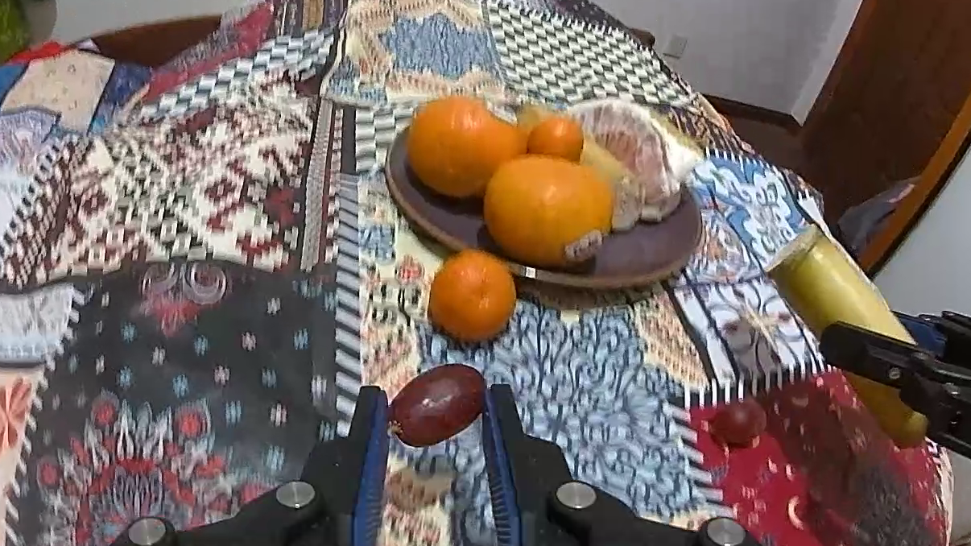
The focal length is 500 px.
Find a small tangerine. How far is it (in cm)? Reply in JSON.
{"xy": [472, 294], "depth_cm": 20.3}
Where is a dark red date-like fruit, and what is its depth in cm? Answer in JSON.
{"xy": [437, 405], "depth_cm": 12.1}
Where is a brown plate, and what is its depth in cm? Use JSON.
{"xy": [646, 248], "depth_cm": 26.4}
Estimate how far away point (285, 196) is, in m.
0.25
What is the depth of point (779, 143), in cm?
178.0
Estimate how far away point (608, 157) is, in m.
0.27
